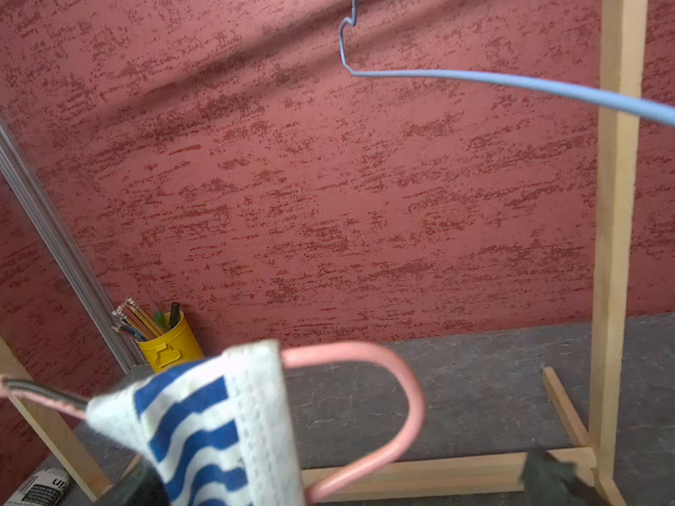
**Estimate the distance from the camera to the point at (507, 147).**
It's about 48.2 cm away.

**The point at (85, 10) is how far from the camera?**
It's roughly 54.5 cm from the lens.

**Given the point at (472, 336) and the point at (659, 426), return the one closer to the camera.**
Should be the point at (659, 426).

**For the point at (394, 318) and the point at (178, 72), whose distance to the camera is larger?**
Looks like the point at (394, 318).

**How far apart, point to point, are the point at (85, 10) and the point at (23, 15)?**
About 11.9 cm apart.

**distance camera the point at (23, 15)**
It's 57.5 cm away.

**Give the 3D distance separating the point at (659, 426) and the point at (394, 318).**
roughly 36.2 cm

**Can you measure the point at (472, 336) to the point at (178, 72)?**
Around 59.1 cm, point to point.

